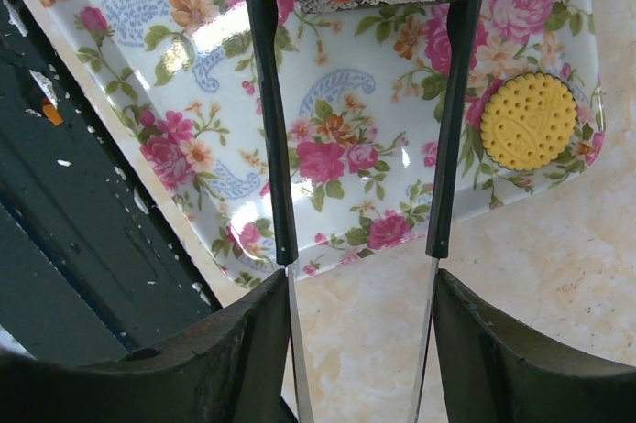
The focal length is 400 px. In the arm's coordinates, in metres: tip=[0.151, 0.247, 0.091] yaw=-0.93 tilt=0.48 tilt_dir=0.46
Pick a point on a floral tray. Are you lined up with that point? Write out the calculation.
Floral tray: at (164, 49)
Spot straight below the gripper: (353, 205)
Offset right in the image ≈ -0.085 m
Offset up in the image ≈ 0.080 m
Image right, in the arm's axes = (cos(yaw), sin(yaw)) = (cos(-0.93), sin(-0.93)) = (0.598, -0.802)
Image up, in the arm's axes = (-sin(yaw), cos(yaw)) = (0.802, 0.598)
Move = offset right × image right + offset up × image up = -0.085 × (0.598, -0.802) + 0.080 × (0.802, 0.598) = (0.013, 0.116) m
Target = tip + move = (0.151, 0.247) + (0.013, 0.116) = (0.164, 0.363) m
Distance to move = √(0.013² + 0.116²) = 0.117 m
Lined up (within 0.02 m)? 0.117 ≥ 0.02, so no
